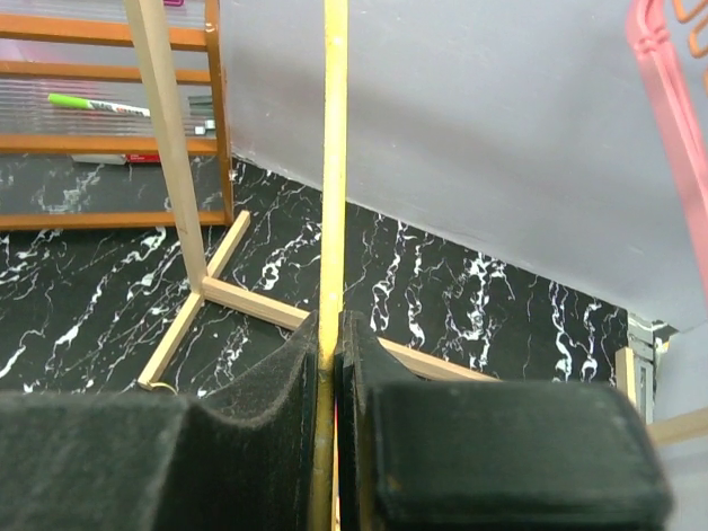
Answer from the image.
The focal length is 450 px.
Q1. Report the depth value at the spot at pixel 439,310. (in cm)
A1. 64.1

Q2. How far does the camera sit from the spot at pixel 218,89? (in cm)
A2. 44.4

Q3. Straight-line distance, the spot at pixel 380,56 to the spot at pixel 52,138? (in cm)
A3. 38.3

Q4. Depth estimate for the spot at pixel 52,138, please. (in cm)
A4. 48.0

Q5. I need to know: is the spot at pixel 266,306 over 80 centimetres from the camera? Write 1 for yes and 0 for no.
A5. 0

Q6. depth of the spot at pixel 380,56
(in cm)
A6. 54.0

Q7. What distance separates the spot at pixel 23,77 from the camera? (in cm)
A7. 52.6

